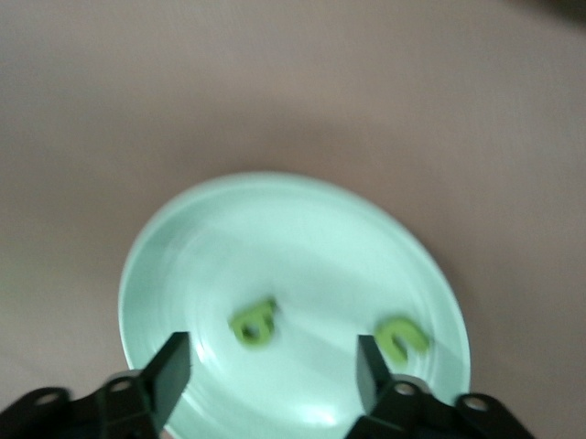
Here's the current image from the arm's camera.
how much to nudge the hand left or right for the green plate at (302, 210)

0.014 m to the right

Give me the depth of the green plate at (302, 210).
Options: 0.189 m | 0.116 m

0.189 m

How far is the green plate at (302, 210) displaced vertically from the end effector's aim, in the end effector frame?
Options: 0.067 m down | 0.067 m up

0.067 m up

